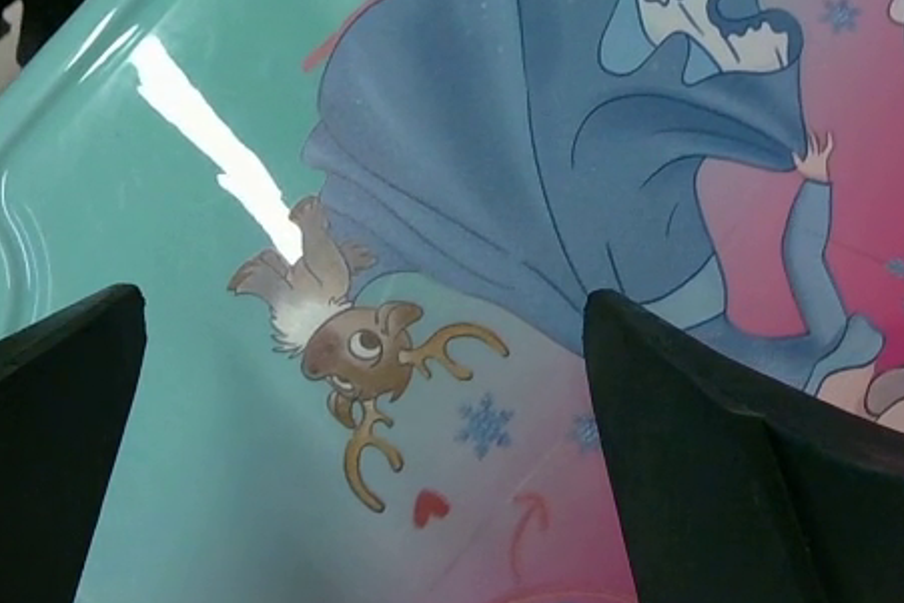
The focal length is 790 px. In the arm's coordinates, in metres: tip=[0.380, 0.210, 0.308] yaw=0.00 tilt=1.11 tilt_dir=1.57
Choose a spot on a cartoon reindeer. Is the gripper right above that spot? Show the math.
Cartoon reindeer: pixel (373, 349)
Spot straight below the gripper: (369, 327)
Error right in the picture ~ 0.001 m
Error up in the picture ~ -0.006 m
Picture right, in the arm's axes = (cos(yaw), sin(yaw)) = (cos(0.00), sin(0.00)) = (1.000, 0.000)
Picture up, in the arm's axes = (-sin(yaw), cos(yaw)) = (0.000, 1.000)
Move = error right * picture right + error up * picture up = 0.001 * (1.000, 0.000) + (-0.006) * (0.000, 1.000) = (0.001, -0.006) m
Target = tip + move = (0.380, 0.210) + (0.001, -0.006) = (0.381, 0.204) m
Distance to move = sqrt(0.001**2 + (-0.006)**2) = 0.006 m
Lined up (within 0.02 m)? 0.006 < 0.02, so yes
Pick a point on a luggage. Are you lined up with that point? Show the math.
Luggage: pixel (574, 129)
Spot straight below the gripper: (369, 327)
Error right in the picture ~ 0.054 m
Error up in the picture ~ 0.052 m
Picture right, in the arm's axes = (cos(yaw), sin(yaw)) = (cos(0.00), sin(0.00)) = (1.000, 0.000)
Picture up, in the arm's axes = (-sin(yaw), cos(yaw)) = (0.000, 1.000)
Move = error right * picture right + error up * picture up = 0.054 * (1.000, 0.000) + 0.052 * (0.000, 1.000) = (0.054, 0.052) m
Target = tip + move = (0.380, 0.210) + (0.054, 0.052) = (0.434, 0.262) m
Distance to move = sqrt(0.054**2 + 0.052**2) = 0.075 m
Lined up (within 0.02 m)? 0.075 >= 0.02, so no
